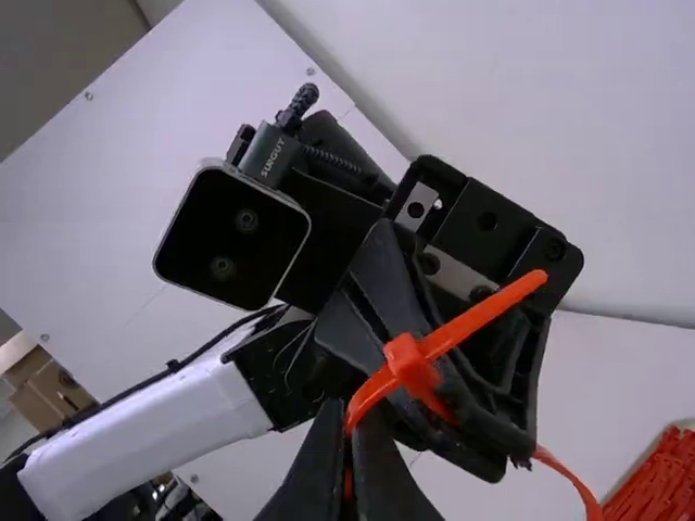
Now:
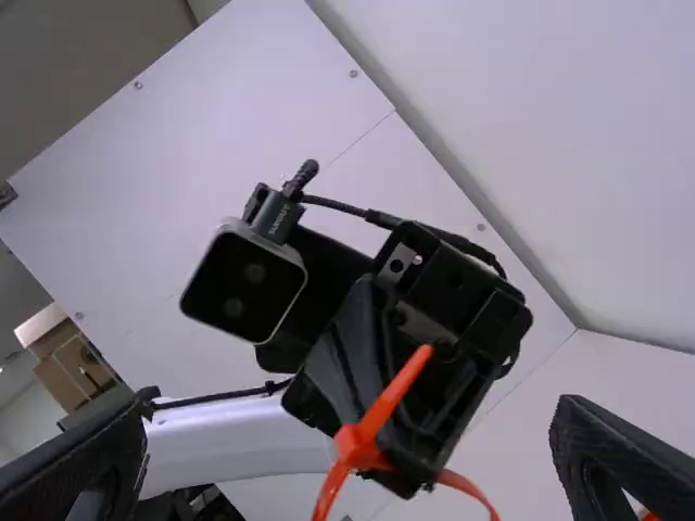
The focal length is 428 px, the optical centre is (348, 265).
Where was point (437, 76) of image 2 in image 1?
[391, 68]
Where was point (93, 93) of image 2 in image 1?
[50, 109]
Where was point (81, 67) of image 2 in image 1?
[34, 83]
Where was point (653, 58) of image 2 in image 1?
[592, 34]
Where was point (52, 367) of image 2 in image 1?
[28, 394]
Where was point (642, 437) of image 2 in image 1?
on the gripper
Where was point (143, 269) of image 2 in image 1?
[109, 284]
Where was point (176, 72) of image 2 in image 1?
[128, 80]
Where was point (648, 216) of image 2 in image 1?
[605, 192]
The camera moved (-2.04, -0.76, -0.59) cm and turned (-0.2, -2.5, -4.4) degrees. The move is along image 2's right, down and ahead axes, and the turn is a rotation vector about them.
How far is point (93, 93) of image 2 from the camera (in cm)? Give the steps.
In image 1: (50, 109)
Lens distortion: small
With the camera's turn undone = (50, 109) rotated by (0.2, 2.5, 4.4) degrees = (89, 91)
Shift in x = 89 - 93 = -4 px, too small to triangulate
Estimated depth: about 206.9 cm
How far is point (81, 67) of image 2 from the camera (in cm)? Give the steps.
In image 1: (34, 83)
Lens distortion: small
With the camera's turn undone = (34, 83) rotated by (0.2, 2.5, 4.4) degrees = (76, 64)
Shift in x = 76 - 81 = -5 px, too small to triangulate
Estimated depth: about 192.3 cm
